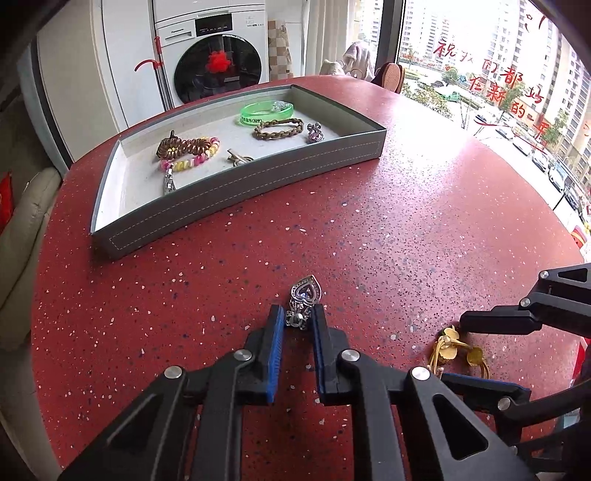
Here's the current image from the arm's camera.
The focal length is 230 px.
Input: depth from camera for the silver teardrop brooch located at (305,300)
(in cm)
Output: It's about 13.1 cm away.
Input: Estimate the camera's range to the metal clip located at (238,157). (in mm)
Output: Close to 208 mm.
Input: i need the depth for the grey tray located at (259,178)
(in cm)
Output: The depth is 17.3 cm.
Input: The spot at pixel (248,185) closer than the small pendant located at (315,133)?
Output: Yes
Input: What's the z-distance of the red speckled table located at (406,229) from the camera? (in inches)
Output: The red speckled table located at (406,229) sits about 6.7 in away.
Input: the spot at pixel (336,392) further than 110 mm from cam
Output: No
